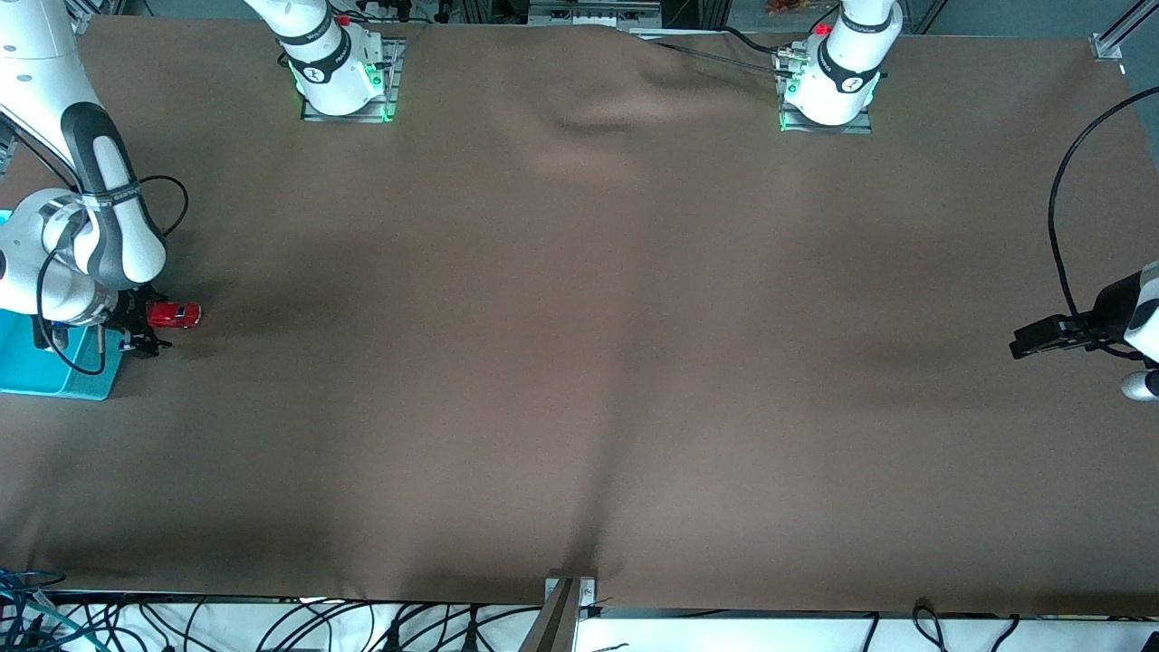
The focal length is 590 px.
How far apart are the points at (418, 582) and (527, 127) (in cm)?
89.0
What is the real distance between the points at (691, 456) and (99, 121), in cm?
96.4
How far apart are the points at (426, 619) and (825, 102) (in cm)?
122.0
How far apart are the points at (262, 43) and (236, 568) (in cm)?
109.2
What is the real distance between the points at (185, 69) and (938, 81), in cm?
164.4
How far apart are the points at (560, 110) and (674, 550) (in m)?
0.889
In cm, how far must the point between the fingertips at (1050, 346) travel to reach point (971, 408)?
36.8
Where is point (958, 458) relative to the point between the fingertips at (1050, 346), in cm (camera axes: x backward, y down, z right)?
-29.7, 20.6, 7.6
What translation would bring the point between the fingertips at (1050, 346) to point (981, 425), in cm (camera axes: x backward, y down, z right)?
-31.7, 15.1, 12.9
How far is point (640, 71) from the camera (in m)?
1.252
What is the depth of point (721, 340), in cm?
109.7
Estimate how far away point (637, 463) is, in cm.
102.7
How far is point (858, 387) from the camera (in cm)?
106.9
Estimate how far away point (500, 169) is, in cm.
121.6
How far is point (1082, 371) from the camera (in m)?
1.083
